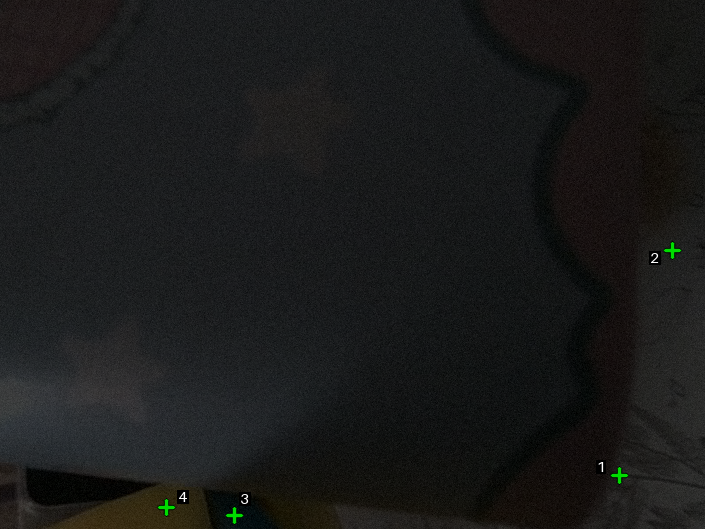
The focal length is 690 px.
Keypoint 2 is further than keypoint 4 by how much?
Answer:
5.0 centimetres
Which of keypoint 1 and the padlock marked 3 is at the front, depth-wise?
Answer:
The padlock marked 3
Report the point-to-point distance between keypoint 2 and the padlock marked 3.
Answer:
10.6 centimetres
